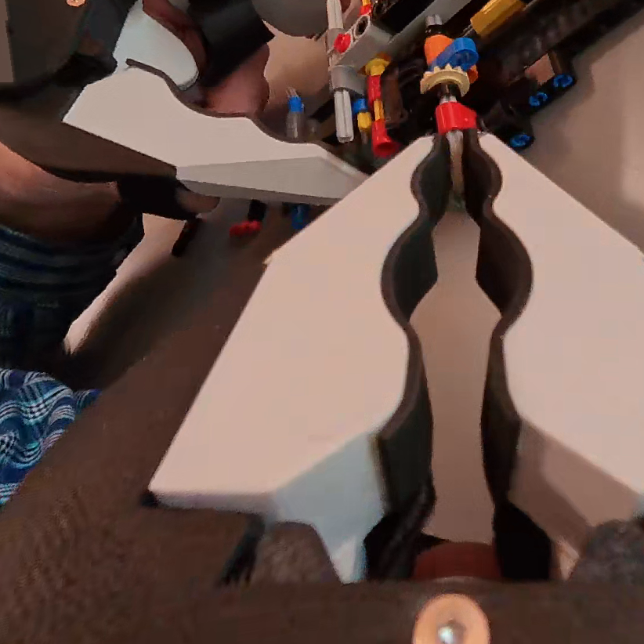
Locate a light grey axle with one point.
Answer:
(453,155)

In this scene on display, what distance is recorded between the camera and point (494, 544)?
5.54 inches

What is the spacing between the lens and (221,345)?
8.7cm

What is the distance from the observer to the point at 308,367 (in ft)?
0.268

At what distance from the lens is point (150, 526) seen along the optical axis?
0.070 meters

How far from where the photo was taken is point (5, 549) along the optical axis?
0.072 meters

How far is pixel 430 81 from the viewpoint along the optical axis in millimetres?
147

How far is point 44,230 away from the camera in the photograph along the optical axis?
312 mm

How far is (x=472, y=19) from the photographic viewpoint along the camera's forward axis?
15.4 cm
